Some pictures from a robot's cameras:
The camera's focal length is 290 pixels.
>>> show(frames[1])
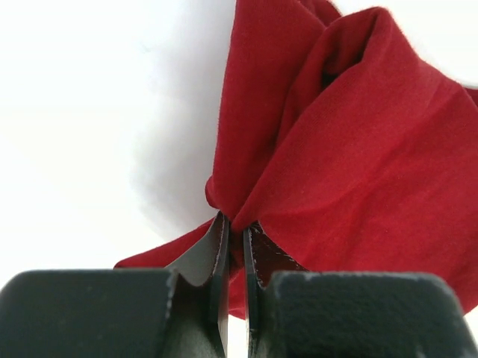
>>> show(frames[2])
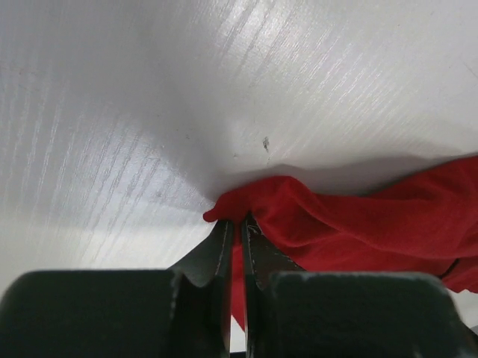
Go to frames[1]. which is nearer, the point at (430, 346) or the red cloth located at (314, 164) The point at (430, 346).
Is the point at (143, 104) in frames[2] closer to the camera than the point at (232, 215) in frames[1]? Yes.
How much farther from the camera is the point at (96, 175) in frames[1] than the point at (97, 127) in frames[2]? 13.9 cm.
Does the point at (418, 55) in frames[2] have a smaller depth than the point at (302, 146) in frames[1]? Yes.
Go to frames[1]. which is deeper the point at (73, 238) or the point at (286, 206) The point at (73, 238).
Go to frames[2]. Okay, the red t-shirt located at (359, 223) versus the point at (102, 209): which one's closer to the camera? The point at (102, 209).
